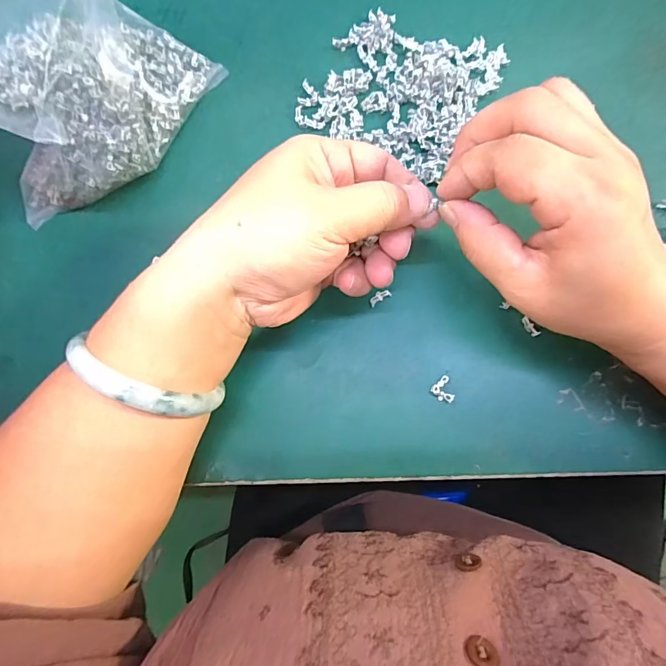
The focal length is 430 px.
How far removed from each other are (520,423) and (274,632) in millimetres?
158

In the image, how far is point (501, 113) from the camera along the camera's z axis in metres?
0.17

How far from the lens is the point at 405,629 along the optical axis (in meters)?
0.16

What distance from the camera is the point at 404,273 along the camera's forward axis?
25.0 centimetres

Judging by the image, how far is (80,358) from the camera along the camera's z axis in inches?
7.21

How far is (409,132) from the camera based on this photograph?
0.27 m

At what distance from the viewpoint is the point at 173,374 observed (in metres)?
0.19

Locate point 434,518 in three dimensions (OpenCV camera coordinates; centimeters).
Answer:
(8.0, 14.5, 32.4)

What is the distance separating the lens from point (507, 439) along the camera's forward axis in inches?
8.98

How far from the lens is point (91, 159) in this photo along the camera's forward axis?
0.841 ft

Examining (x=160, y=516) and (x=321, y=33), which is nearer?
(x=160, y=516)

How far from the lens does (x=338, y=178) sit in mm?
198

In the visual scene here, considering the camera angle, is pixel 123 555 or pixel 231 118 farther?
pixel 231 118

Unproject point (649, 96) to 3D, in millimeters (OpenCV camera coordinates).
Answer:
(196, -145, 260)

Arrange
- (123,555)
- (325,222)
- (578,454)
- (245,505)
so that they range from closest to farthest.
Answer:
1. (325,222)
2. (123,555)
3. (578,454)
4. (245,505)

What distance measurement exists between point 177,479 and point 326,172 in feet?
0.53

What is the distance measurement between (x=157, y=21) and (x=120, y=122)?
0.336 ft

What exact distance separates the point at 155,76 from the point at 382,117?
0.14m

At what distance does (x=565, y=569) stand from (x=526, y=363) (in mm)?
105

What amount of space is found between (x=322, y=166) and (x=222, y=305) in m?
0.07

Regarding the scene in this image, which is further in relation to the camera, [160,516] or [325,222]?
[160,516]

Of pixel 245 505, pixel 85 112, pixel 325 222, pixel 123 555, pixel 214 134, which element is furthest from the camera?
pixel 245 505

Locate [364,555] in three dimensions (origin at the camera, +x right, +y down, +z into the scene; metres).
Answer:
(0.016, 0.107, 0.201)
